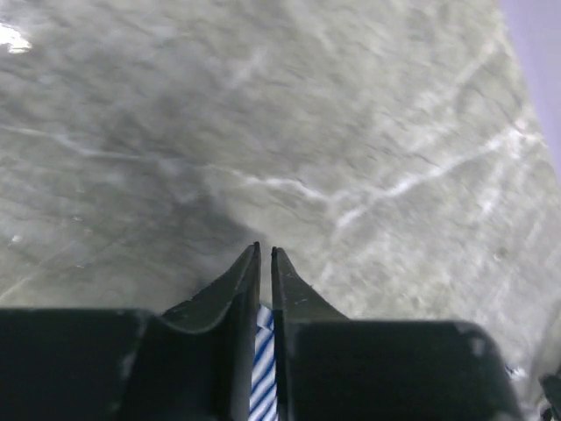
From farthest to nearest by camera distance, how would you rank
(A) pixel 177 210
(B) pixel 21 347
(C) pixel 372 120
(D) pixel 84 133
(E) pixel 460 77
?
(E) pixel 460 77, (C) pixel 372 120, (A) pixel 177 210, (D) pixel 84 133, (B) pixel 21 347

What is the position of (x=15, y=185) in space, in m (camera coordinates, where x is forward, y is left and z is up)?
(0.109, 0.085, 0.009)

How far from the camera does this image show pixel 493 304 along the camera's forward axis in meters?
0.325

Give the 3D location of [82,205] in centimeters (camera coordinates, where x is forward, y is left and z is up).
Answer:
(12.1, 7.0, 0.3)

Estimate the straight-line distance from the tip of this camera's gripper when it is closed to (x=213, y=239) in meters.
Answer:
0.024

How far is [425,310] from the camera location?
26.3 centimetres

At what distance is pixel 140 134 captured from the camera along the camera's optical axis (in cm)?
12.3

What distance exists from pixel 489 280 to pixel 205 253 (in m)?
0.271

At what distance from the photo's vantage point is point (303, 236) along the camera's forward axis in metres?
0.177

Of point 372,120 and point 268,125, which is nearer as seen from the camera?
point 268,125

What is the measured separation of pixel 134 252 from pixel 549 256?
1.344ft

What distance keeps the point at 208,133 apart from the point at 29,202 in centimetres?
6.6

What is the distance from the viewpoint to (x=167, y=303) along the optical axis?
15.0cm

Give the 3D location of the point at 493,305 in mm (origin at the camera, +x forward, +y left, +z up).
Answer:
(326, -206, -89)

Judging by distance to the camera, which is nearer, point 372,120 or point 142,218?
point 142,218

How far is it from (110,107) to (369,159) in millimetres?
126

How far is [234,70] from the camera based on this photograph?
0.133 meters

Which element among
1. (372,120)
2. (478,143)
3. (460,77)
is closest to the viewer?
(372,120)

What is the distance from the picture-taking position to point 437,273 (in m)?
0.255

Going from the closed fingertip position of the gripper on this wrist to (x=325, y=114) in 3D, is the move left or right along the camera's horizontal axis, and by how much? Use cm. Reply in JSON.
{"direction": "right", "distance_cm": 2.8}

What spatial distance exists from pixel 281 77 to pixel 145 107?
57 millimetres

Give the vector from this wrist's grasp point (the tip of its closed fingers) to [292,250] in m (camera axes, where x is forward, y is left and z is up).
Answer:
(0.027, -0.013, -0.002)

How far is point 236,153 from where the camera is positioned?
14.4cm

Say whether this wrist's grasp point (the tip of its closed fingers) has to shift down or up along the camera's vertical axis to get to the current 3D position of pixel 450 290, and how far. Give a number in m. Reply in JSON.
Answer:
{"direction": "down", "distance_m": 0.045}

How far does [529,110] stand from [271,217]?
0.221 meters

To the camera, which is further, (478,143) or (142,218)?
(478,143)

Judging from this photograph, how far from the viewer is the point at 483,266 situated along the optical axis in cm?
28.9
